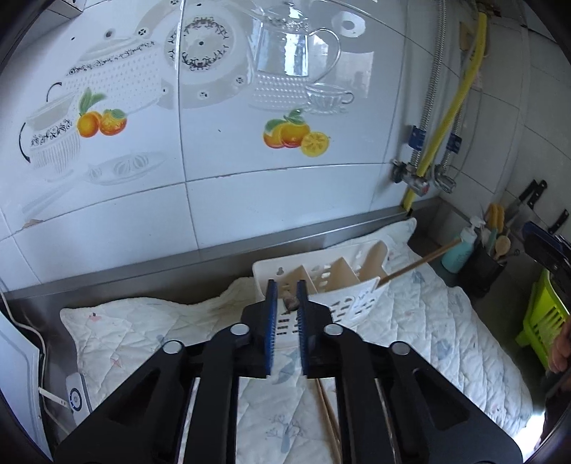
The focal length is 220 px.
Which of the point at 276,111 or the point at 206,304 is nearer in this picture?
the point at 276,111

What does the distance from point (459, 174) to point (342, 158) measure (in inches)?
17.24

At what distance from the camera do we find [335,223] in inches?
15.64

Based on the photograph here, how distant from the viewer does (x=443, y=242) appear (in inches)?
21.58

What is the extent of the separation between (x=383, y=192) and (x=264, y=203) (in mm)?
257

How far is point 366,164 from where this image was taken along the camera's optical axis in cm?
35.4

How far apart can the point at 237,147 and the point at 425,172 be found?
43.1 cm

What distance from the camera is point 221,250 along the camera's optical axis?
0.316 meters

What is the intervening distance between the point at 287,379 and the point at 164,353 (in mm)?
270

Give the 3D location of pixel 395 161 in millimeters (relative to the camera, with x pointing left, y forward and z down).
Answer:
(-210, 376, -135)

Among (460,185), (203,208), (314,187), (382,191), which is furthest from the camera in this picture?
(460,185)

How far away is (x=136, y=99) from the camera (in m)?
0.158

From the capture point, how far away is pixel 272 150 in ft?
0.887

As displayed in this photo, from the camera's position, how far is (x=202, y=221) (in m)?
0.286

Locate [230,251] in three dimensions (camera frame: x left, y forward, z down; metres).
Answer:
(0.084, 0.317, 0.030)

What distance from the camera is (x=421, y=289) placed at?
414 millimetres

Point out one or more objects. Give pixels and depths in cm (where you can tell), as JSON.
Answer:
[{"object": "white quilted mat", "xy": [428, 321], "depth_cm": 34.6}, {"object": "teal soap bottle", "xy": [460, 246]}]

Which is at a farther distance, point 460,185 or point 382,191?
point 460,185
